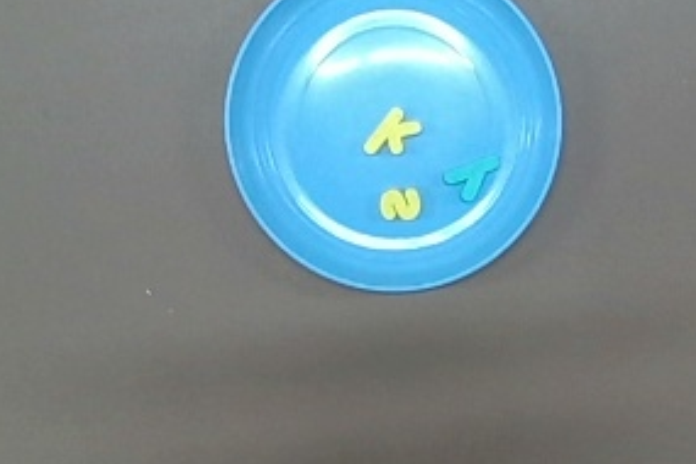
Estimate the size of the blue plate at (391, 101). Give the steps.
Real size ≈ 19.6 cm
Opposite edges: (274, 3), (511, 240)
Size in the image = √((511 − 274)² + (240 − 3)²) = 335 px
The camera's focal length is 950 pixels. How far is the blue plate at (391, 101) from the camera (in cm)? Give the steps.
Distance = focal length × real size / size in the image = 950 × 19.6 / 335 = 55.6 cm
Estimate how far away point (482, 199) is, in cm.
57.7
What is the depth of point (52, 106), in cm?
57.4
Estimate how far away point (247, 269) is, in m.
0.590
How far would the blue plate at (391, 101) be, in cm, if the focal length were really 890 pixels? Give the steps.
Distance = focal length × real size / size in the image = 890 × 19.6 / 335 = 52.1 cm
